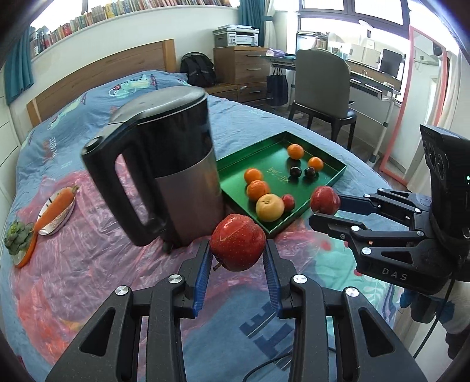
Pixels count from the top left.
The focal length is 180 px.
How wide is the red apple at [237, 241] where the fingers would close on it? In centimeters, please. Just about 3.2 centimeters.
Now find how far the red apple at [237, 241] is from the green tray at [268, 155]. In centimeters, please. Around 41.2 centimeters, point to point.
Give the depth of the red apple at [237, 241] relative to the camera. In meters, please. 0.100 meters from the camera.
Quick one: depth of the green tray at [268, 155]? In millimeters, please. Looks like 477 millimeters.
